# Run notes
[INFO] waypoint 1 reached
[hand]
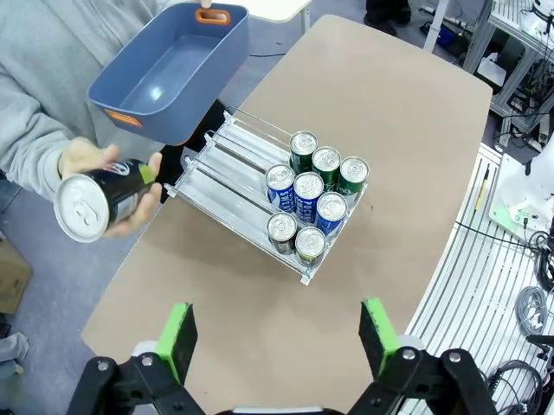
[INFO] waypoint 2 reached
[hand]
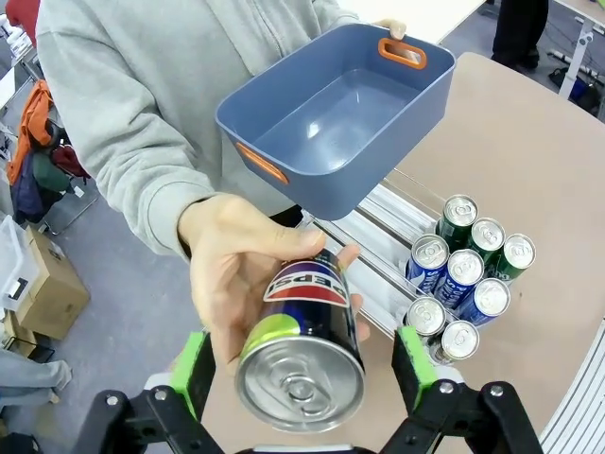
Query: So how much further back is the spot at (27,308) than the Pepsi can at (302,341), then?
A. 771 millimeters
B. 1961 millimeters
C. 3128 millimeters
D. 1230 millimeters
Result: D.
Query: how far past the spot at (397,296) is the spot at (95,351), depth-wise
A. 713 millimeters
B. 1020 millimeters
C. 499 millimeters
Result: B.
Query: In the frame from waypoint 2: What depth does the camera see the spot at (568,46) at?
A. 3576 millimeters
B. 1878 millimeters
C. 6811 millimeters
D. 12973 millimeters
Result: B.
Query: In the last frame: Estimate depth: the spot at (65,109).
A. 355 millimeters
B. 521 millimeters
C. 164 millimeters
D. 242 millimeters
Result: A.
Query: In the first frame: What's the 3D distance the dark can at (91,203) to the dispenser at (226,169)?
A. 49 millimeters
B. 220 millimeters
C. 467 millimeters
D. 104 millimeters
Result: C.
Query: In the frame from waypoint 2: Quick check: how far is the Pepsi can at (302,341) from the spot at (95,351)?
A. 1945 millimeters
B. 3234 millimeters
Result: A.
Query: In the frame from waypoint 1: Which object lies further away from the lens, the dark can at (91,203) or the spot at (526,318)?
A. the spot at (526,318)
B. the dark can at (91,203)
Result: A.
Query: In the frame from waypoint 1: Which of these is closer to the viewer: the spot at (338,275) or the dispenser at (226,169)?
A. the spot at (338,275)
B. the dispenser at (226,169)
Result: A.
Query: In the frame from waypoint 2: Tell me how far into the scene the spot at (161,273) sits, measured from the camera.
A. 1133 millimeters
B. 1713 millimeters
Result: B.
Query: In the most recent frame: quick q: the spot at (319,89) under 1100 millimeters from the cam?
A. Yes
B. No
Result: A.
